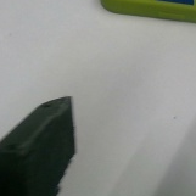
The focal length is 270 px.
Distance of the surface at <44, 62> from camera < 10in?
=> Yes.
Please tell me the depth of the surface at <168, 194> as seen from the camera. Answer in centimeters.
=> 13.2cm.
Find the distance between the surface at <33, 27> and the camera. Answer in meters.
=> 0.198m.
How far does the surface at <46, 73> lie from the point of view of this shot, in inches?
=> 7.0in.
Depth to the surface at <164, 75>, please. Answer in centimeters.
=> 16.9cm.
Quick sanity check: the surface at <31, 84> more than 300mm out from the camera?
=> No.
